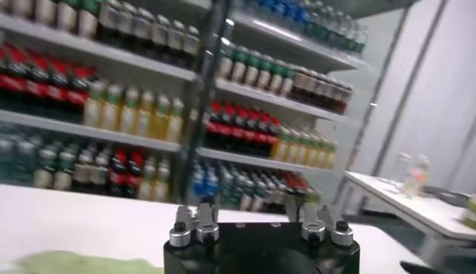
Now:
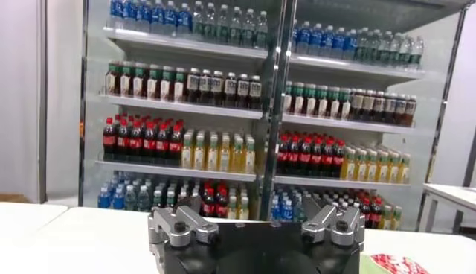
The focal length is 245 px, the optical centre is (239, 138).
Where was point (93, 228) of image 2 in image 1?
out of view
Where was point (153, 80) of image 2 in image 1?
[51, 1]
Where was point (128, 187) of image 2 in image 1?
[2, 142]
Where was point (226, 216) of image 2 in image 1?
[139, 188]
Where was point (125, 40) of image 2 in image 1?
out of view
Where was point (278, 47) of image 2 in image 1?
out of view
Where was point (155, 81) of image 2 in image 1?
[52, 3]
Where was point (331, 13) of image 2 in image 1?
out of view
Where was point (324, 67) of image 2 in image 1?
[272, 36]
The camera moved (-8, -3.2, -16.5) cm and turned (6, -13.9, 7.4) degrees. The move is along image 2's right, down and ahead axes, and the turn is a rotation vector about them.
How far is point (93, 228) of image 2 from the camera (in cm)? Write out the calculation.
Same point in image 1: out of view, so can't triangulate
Estimated depth ~ 58.3 cm
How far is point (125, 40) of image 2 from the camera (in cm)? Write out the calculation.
Same point in image 1: out of view, so can't triangulate
Estimated depth ~ 133.2 cm
